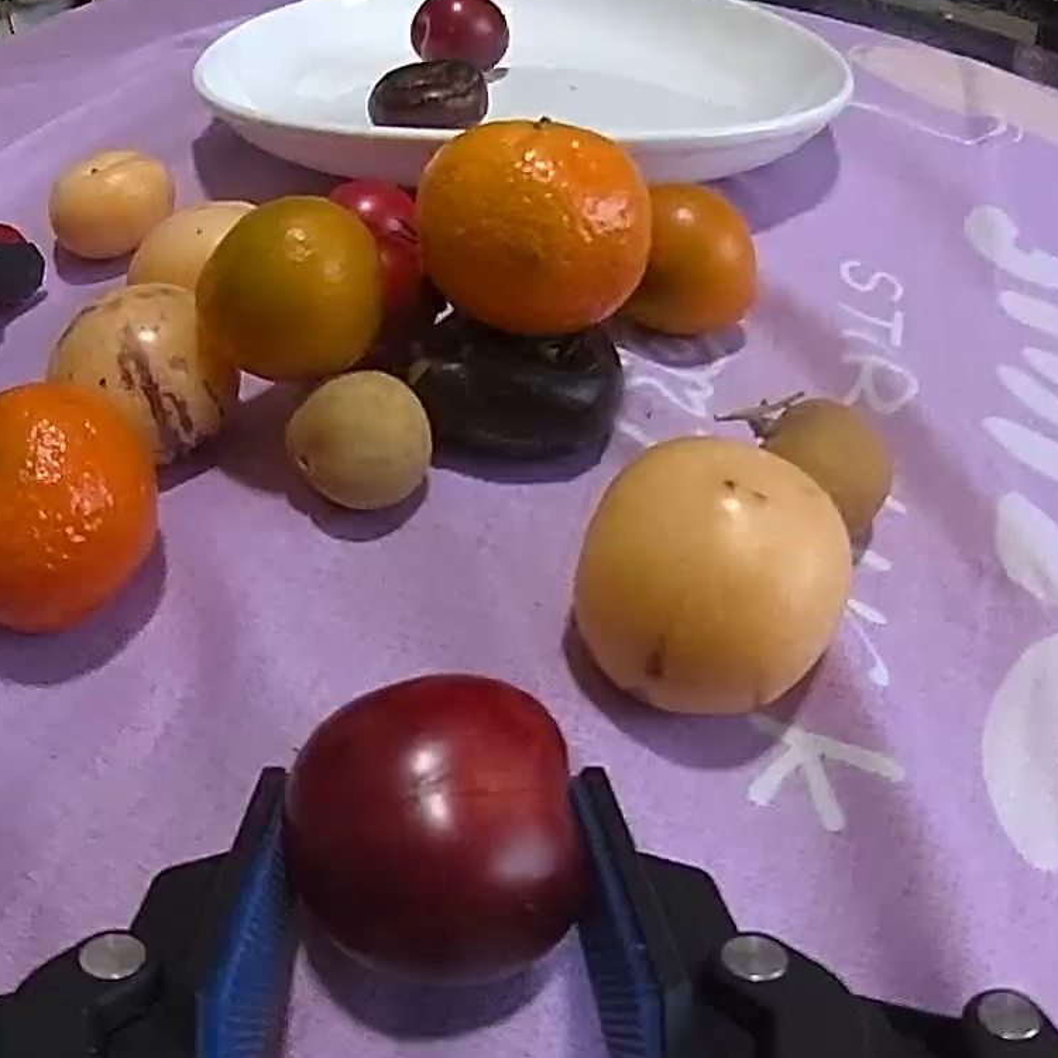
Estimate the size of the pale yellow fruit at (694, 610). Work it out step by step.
Actual size ≈ 4.3 cm
Edges: (649, 701), (773, 454)
Size in the image = sqrt((773 - 649)^2 + (701 - 454)^2) = 276 px
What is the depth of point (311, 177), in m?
0.283
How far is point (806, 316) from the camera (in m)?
0.209
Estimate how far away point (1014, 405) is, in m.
0.188
